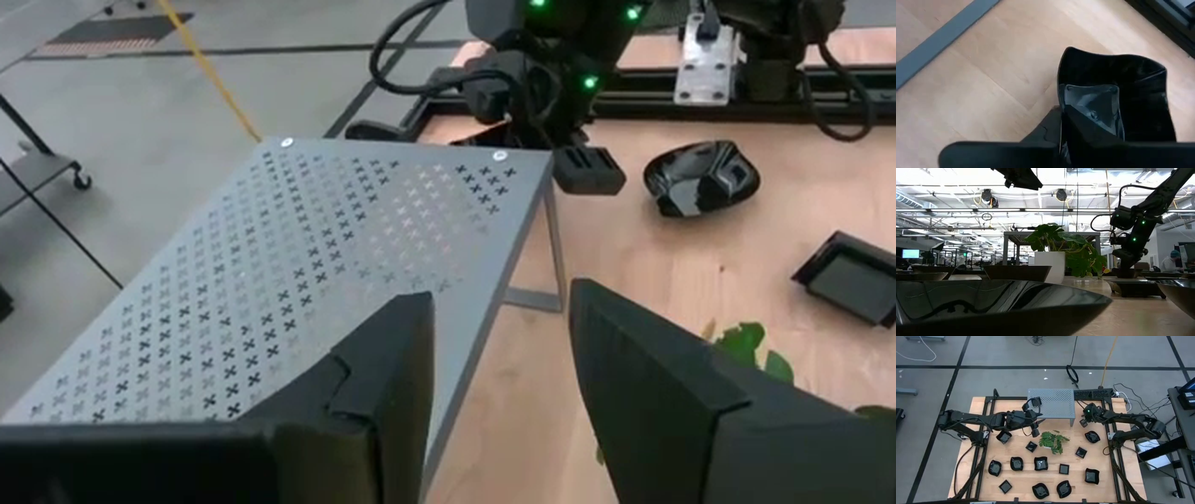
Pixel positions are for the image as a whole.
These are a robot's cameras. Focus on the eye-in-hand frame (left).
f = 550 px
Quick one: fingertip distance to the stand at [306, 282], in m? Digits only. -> 0.209
